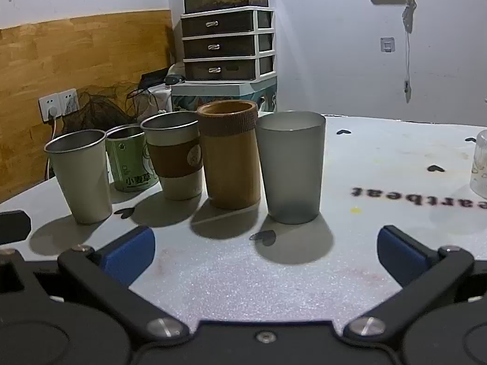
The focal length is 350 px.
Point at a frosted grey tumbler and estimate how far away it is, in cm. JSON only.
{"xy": [290, 140], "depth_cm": 33.7}
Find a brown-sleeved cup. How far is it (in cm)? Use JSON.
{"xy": [226, 123], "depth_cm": 37.7}
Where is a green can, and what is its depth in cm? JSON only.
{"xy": [133, 173], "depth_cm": 46.1}
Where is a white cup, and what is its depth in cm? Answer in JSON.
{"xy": [76, 154], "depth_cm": 34.6}
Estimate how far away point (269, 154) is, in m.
0.353
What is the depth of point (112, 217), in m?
0.401
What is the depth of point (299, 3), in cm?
130.6
